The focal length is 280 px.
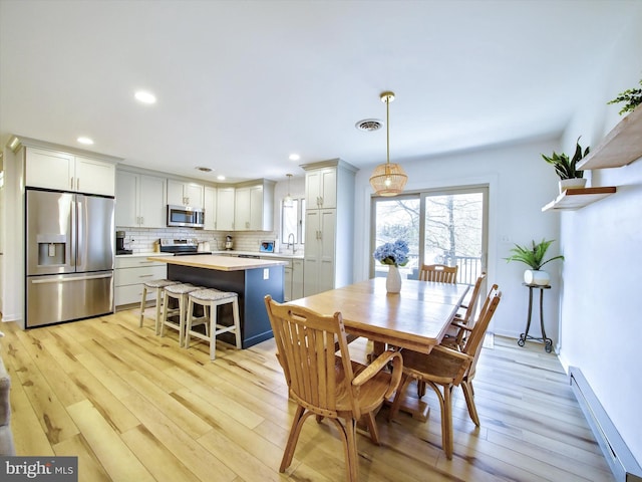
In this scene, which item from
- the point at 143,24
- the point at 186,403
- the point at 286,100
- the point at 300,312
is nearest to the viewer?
the point at 300,312

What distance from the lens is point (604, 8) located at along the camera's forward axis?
4.84 feet

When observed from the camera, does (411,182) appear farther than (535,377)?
Yes

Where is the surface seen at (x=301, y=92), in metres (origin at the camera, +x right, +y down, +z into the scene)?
(-0.17, -1.25, 2.33)

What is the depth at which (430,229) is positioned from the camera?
4.16 metres

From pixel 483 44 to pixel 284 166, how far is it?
133 inches

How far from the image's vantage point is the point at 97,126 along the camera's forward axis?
9.95 ft

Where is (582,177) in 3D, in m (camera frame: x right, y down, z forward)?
(2.15, -0.52, 2.26)

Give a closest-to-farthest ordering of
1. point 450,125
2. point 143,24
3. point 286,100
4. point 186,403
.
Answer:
point 143,24, point 186,403, point 286,100, point 450,125

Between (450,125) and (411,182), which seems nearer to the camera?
(450,125)

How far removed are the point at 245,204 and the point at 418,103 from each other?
4.37 m

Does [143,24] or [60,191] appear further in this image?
[60,191]

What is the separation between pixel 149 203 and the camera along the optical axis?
16.5 feet

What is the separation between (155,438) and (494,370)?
282cm

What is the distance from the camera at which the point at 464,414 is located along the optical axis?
1.97m

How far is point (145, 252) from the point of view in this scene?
5.26 m

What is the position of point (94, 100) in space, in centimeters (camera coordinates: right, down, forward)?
(-204, -126, 248)

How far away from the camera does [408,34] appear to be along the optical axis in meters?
1.66

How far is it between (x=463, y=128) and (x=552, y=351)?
2665 mm

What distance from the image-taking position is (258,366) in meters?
2.65

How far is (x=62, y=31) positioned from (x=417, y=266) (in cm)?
433

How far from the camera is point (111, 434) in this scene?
170 cm

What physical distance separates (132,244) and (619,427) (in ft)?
20.9
